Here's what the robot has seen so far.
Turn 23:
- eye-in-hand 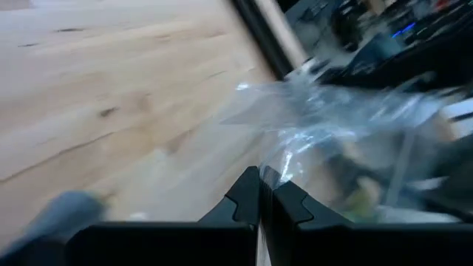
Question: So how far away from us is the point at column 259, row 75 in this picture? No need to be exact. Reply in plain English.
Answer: Maybe 53 cm.

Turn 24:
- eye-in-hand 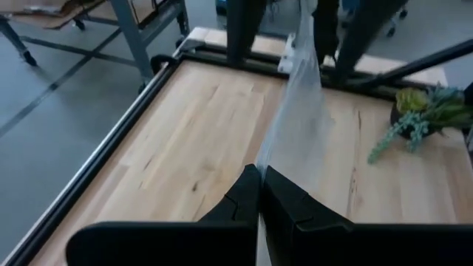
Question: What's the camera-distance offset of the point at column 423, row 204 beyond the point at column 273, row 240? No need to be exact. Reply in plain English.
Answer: 36 cm, approximately.

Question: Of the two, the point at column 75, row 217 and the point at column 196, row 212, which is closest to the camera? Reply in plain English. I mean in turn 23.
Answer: The closer one is the point at column 75, row 217.

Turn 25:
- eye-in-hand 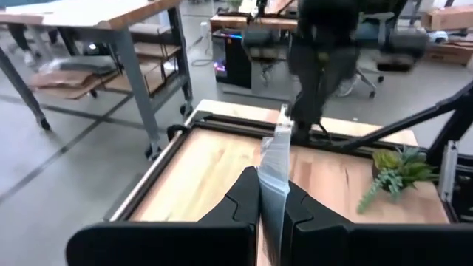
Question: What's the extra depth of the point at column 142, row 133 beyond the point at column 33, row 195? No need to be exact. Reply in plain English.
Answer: Around 49 cm, I think.

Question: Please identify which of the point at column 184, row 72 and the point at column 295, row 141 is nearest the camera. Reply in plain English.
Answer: The point at column 295, row 141 is in front.

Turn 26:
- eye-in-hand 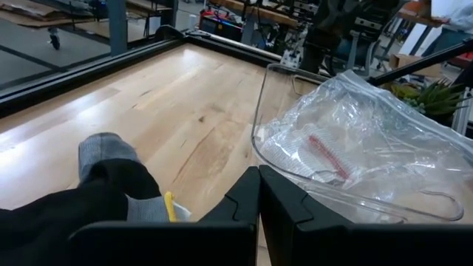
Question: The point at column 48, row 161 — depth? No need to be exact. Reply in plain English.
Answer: 26 cm, roughly.

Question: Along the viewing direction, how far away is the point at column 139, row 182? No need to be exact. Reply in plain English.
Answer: 23 cm, roughly.

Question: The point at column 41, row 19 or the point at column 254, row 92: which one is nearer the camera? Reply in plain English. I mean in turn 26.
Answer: The point at column 254, row 92, by the look of it.

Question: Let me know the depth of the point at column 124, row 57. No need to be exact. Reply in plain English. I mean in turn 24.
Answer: 213 cm or so.

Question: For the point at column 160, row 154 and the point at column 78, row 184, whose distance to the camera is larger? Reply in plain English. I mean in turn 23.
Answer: The farther one is the point at column 160, row 154.

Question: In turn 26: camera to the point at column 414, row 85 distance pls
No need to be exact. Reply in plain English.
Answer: 56 cm from the camera.

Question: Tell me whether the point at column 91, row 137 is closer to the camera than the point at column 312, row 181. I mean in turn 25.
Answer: Nope

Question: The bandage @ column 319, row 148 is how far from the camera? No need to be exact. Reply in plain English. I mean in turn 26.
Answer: Roughly 28 cm.

